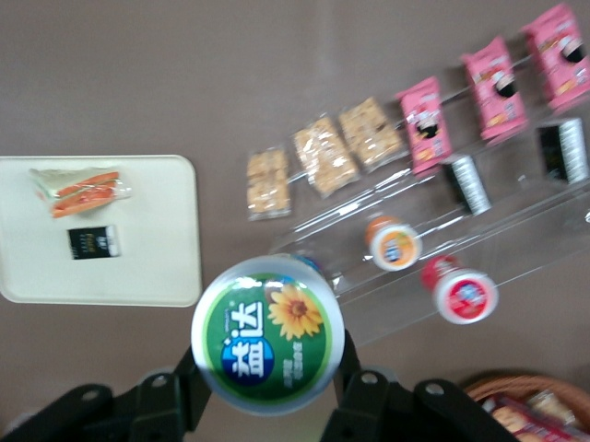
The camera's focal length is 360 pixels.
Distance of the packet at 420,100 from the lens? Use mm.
491 millimetres
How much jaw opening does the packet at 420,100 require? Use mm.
51 millimetres
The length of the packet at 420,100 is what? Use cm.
11.5 centimetres
